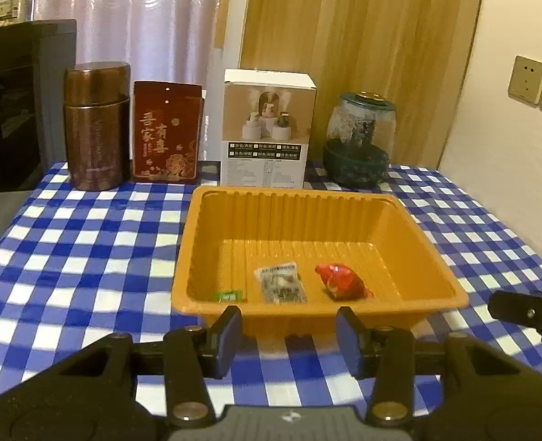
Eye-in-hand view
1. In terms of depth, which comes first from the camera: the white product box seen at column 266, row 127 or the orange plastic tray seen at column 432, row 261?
the orange plastic tray
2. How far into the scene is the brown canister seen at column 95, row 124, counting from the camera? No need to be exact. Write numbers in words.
forty-five centimetres
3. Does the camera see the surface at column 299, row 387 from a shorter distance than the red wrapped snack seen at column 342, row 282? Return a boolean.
true
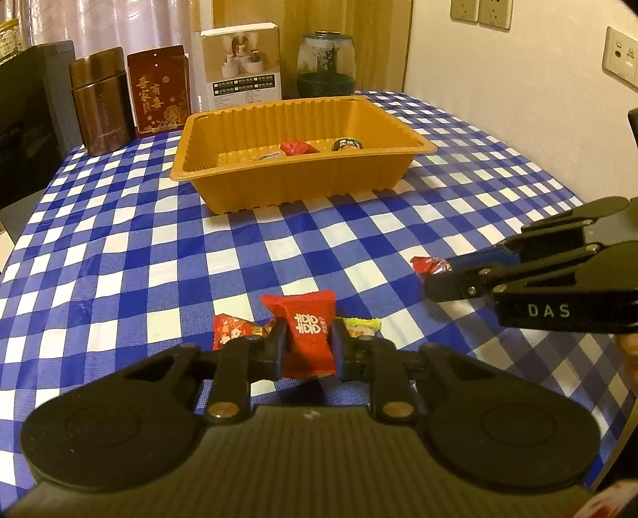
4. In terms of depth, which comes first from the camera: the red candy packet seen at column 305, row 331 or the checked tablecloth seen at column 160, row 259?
the red candy packet
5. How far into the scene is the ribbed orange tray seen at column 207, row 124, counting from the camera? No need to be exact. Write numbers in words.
thirty-nine centimetres
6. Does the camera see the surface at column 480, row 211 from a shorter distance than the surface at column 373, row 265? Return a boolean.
false
